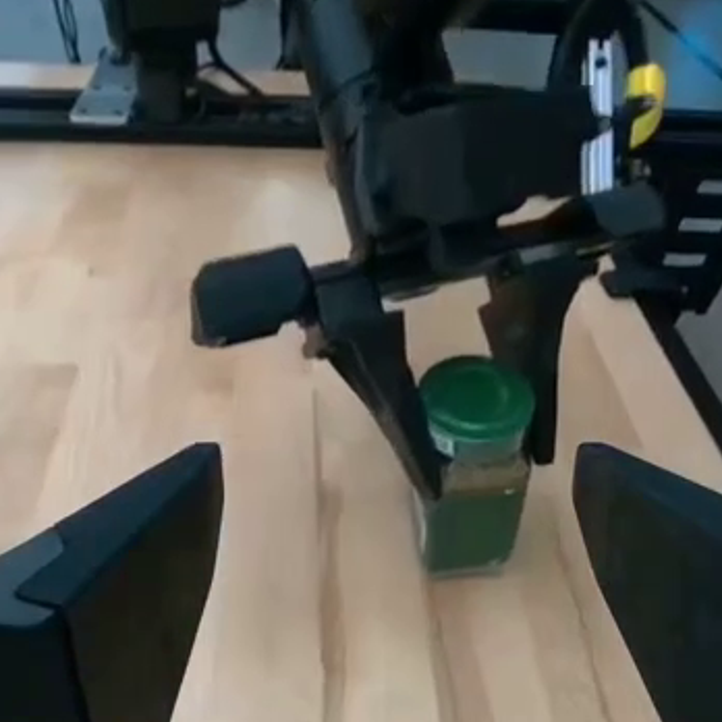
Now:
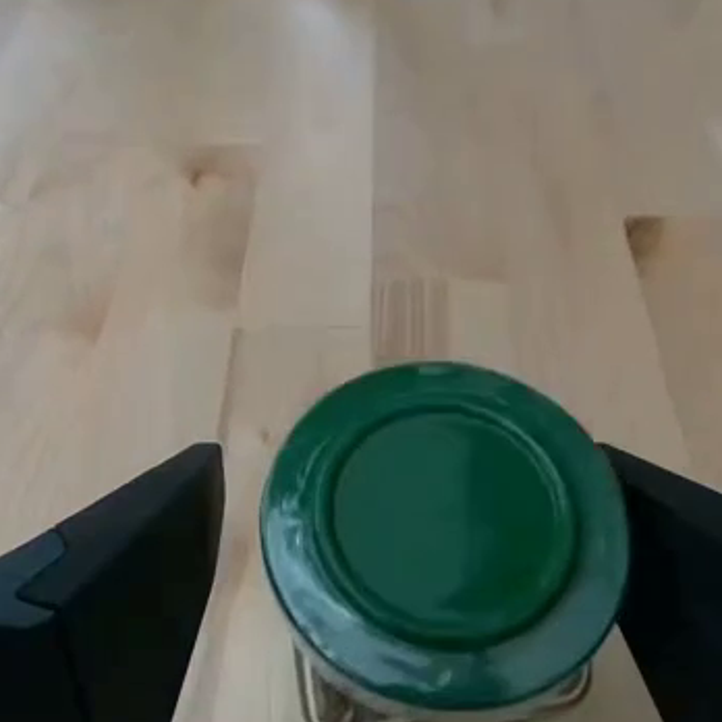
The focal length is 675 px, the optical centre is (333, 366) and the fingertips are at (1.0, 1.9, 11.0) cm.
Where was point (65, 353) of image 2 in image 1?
[211, 404]
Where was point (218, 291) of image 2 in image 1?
[298, 366]
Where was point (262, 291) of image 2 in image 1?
[325, 367]
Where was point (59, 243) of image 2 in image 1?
[193, 340]
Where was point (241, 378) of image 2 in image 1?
[323, 415]
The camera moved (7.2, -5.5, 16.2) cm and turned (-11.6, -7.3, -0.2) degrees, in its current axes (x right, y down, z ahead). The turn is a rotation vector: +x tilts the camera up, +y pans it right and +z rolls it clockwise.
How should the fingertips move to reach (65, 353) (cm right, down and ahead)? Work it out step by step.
In image 1: (211, 404)
Lens distortion: small
Without the rotation = (211, 404) rotated by (11.6, 7.3, 0.2) degrees = (298, 267)
Disparity in x = 298 - 65 = 233 px
Pixels from centre = 298 - 333 = -35 px
Depth = (focal length * move right - pixels from centre * move ahead) / disparity = (675 * 7.2 - (-35) * 16.2) / 233 = (4860 - (-567)) / 233 = 5427 / 233 = 23.3 cm
Right of the camera = (x - centre x) * depth / focal length = (65 - 333) * 23.3 / 675 = -9.3 cm
Down from the camera = (y - centre y) * depth / focal length = (353 - 366) * 23.3 / 675 = -0.4 cm
Offset = (right, down, depth) - fingertips = (-9.3, -0.4, 23.3) - (1.0, 1.9, 11.0) = (-10.3, -2.3, 12.3) cm
Would closing now pinch that exact spot? no
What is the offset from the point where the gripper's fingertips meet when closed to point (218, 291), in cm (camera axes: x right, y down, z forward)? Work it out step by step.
In image 1: (298, 366)
Lens distortion: small
Without the rotation = (298, 366) rotated by (11.6, 7.3, 0.2) degrees = (385, 227)
Disparity in x = 385 - 218 = 167 px
Pixels from centre = 385 - 333 = 52 px
Depth = (focal length * move right - pixels from centre * move ahead) / disparity = (675 * 7.2 - 52 * 16.2) / 167 = (4860 - 842.4) / 167 = 4017.6 / 167 = 24.1 cm
Right of the camera = (x - centre x) * depth / focal length = (218 - 333) * 24.1 / 675 = -4.1 cm
Down from the camera = (y - centre y) * depth / focal length = (291 - 366) * 24.1 / 675 = -2.7 cm
Offset = (right, down, depth) - fingertips = (-4.1, -2.7, 24.1) - (1.0, 1.9, 11.0) = (-5.1, -4.6, 13.1) cm
Would closing now pinch that exact spot? no
